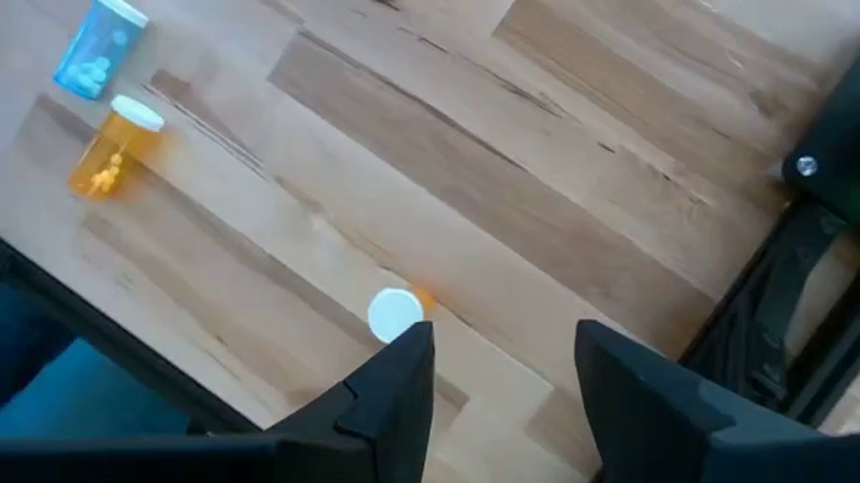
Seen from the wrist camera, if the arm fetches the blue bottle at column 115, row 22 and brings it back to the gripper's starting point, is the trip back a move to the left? No.
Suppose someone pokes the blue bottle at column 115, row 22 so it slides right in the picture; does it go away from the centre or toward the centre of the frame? Toward the centre.
